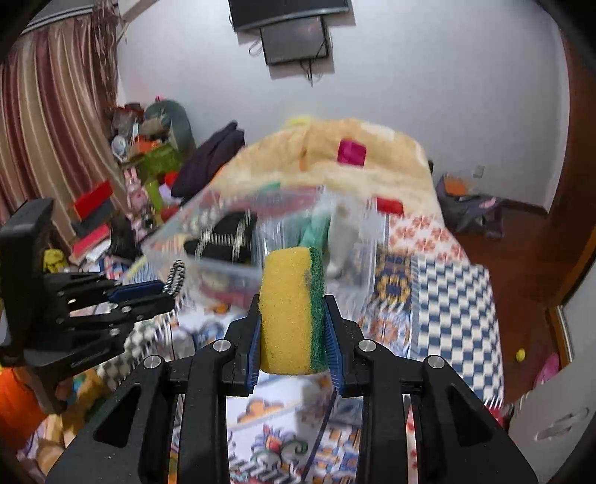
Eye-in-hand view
By my estimate, point x=444, y=271 is 26.2 centimetres from the camera.
Of the pair point x=232, y=295 and point x=345, y=117, the one farther out is point x=345, y=117.
From the viewpoint, point x=437, y=251 is farther than point x=135, y=339 by approximately 13.3 centimetres.
Taking depth into account, point x=345, y=117 and point x=437, y=251 are 123.2 centimetres apart.
